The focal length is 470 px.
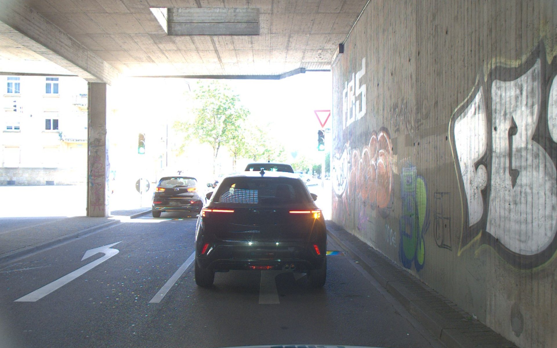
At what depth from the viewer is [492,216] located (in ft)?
15.0

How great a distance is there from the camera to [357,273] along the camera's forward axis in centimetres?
721

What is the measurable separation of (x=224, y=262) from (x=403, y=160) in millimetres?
3323

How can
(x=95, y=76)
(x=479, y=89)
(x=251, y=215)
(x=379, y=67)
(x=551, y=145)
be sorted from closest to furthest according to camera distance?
(x=551, y=145) → (x=479, y=89) → (x=251, y=215) → (x=379, y=67) → (x=95, y=76)

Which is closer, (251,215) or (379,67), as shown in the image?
(251,215)

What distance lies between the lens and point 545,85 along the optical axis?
12.2 feet

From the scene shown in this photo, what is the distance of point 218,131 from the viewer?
2068 inches

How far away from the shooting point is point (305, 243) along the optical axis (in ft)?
19.1

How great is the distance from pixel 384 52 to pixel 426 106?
2.60 meters

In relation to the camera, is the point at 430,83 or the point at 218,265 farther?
the point at 430,83

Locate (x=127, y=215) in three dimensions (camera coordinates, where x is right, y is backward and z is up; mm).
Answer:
(-5172, -15571, -1408)

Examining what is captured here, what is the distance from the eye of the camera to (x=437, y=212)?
604 centimetres

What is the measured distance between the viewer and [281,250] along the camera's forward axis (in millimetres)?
5718

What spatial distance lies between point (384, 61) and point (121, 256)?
5.84 meters

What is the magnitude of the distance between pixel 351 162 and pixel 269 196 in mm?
6206

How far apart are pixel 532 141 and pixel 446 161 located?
1790 millimetres

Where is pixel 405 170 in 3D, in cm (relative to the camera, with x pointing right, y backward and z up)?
(193, -738, 1)

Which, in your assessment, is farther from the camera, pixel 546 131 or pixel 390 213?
pixel 390 213

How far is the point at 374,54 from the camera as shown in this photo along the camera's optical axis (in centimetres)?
945

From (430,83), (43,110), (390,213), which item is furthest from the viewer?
(43,110)

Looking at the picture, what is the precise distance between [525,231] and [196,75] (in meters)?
14.2

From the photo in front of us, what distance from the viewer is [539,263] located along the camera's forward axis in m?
3.78

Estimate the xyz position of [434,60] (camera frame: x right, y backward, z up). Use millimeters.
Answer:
(1984, -6142, 1386)
